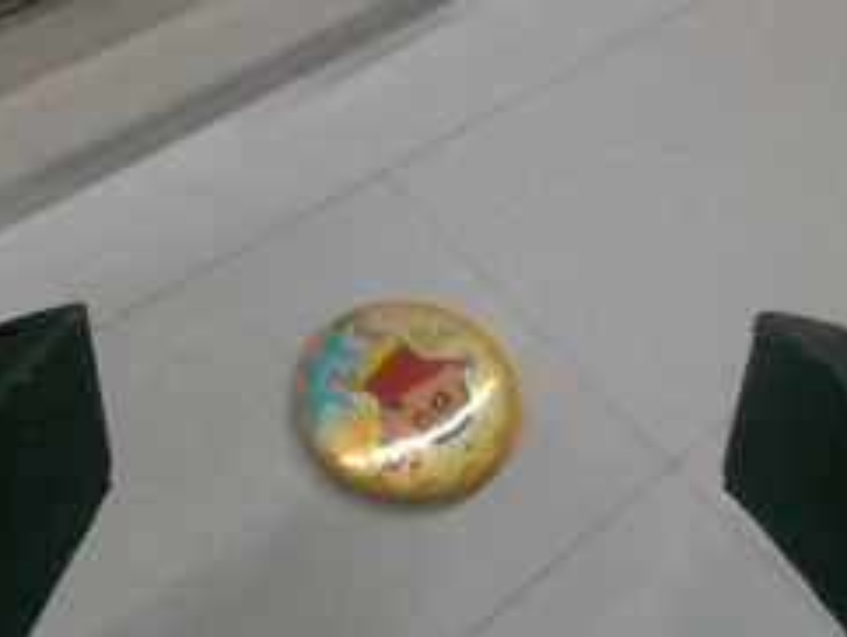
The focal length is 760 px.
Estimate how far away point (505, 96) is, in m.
0.194
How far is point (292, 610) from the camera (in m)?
0.133
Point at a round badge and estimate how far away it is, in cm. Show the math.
Pixel: (407, 386)
Opposite edges: (295, 400), (516, 400)
Size in the image = 516 - 295 = 221 px
Physical size ≈ 4.3 cm
Depth = focal length * physical size / size in the image = 760 * 4.3 / 221 = 14.8 cm
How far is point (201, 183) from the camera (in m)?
0.176
